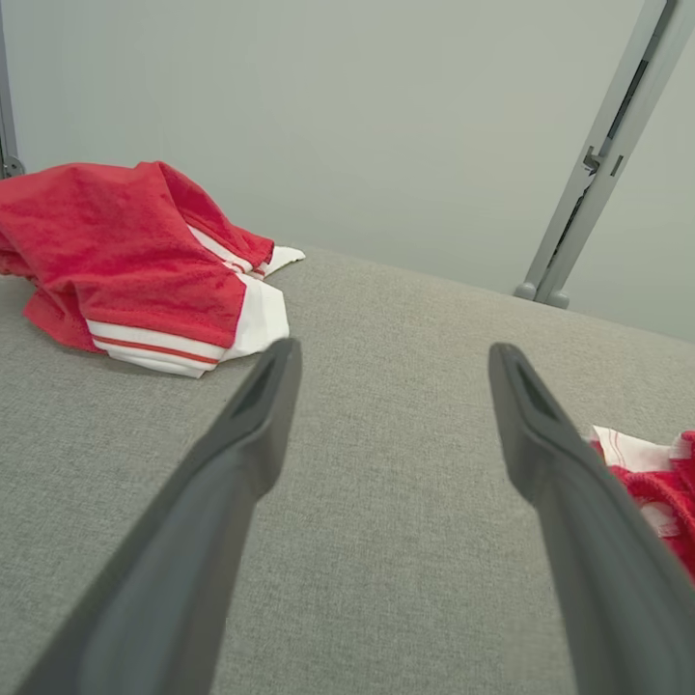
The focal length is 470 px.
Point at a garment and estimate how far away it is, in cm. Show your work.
Pixel: (146, 271)
Opposite edges: (106, 351), (157, 162)
Apparent size = √((157 - 106)² + (351 - 162)²) = 196 px
Real size ≈ 12.1 cm
Distance from the camera = focal length × real size / apparent size = 470 × 12.1 / 196 = 29.0 cm
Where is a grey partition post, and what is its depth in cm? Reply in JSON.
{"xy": [648, 44], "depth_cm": 69.3}
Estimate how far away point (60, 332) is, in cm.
29.1
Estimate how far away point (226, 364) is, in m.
0.314
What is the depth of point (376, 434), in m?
0.293
